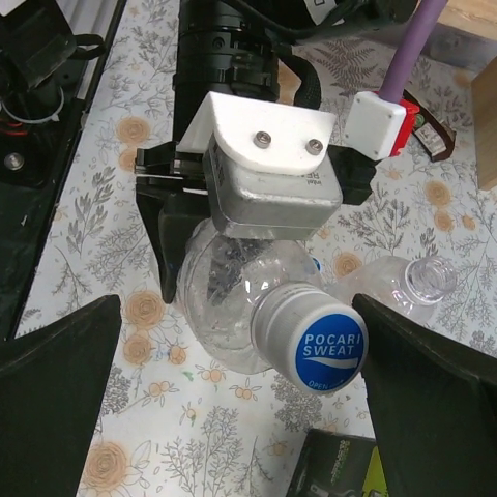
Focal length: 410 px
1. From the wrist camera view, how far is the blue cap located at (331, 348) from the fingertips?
4.2 cm.
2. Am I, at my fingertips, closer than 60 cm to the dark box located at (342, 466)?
Yes.
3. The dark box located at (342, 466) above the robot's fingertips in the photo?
No.
